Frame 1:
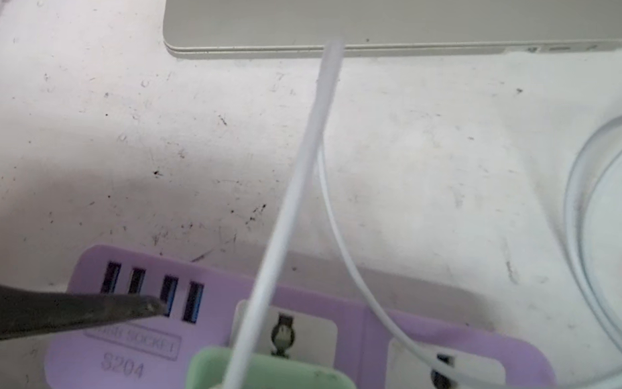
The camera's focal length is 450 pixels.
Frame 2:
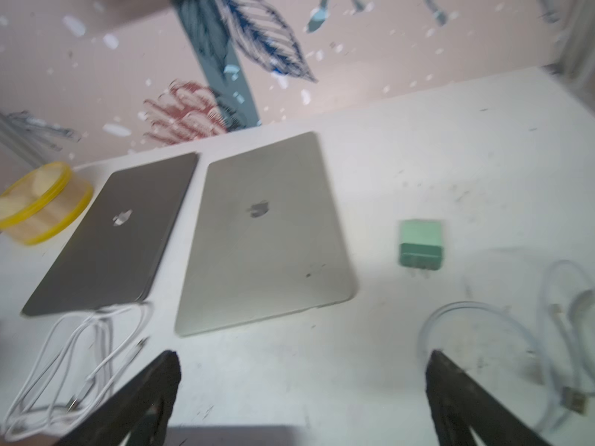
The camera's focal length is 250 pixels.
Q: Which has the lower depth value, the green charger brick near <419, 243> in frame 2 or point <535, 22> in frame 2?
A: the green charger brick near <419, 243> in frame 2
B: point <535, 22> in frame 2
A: A
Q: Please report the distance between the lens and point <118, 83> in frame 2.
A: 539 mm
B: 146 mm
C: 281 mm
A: A
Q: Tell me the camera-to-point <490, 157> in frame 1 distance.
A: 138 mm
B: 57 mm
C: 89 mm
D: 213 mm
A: D
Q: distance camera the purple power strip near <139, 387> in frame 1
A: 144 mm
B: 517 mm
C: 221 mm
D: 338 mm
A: A
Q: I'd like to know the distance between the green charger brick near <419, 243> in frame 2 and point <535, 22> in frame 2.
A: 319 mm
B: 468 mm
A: B
